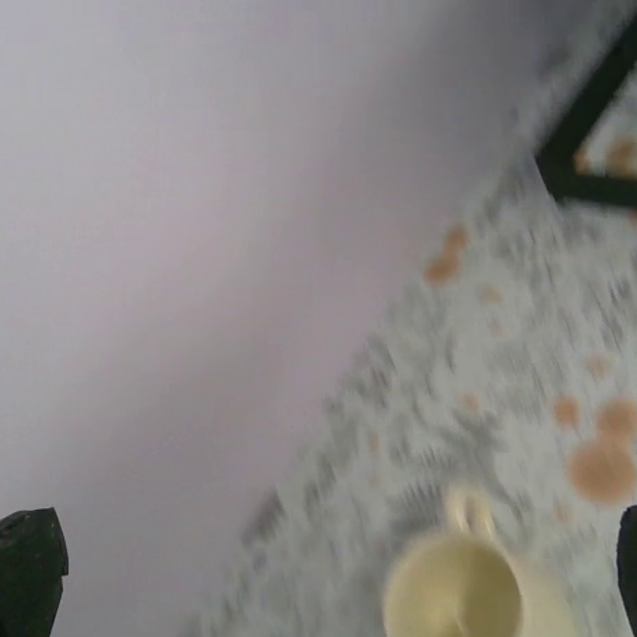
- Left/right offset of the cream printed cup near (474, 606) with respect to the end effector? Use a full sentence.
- I need to move sideways to line up with the cream printed cup near (474, 606), and the move is 9.8 centimetres to the right.
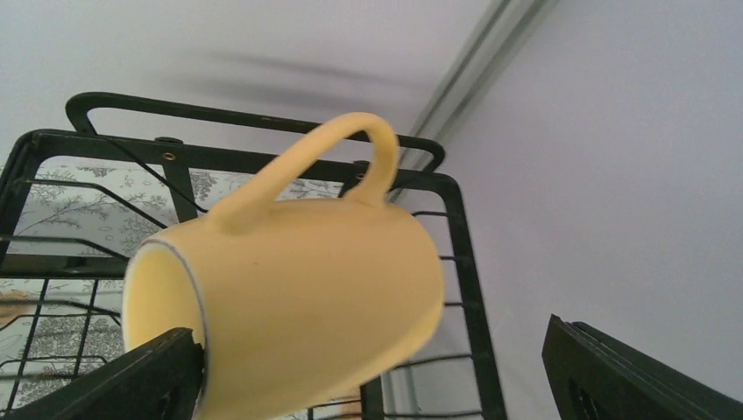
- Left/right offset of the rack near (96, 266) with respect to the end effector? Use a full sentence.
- I need to move sideways to line up with the rack near (96, 266), and the move is 23.1 centimetres to the left.
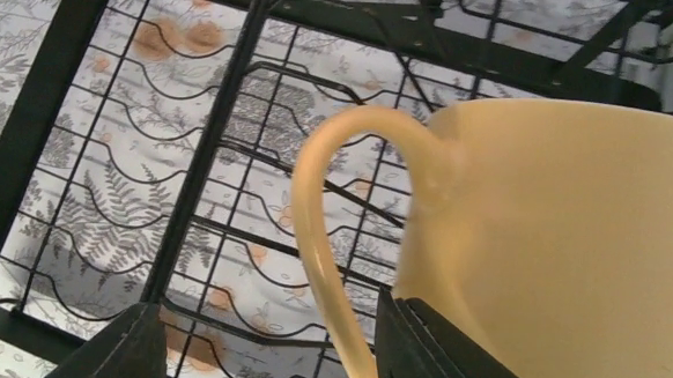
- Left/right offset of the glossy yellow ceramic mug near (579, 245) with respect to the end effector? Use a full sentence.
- I need to move sideways to line up with the glossy yellow ceramic mug near (579, 245), and the move is 6.3 centimetres to the right.
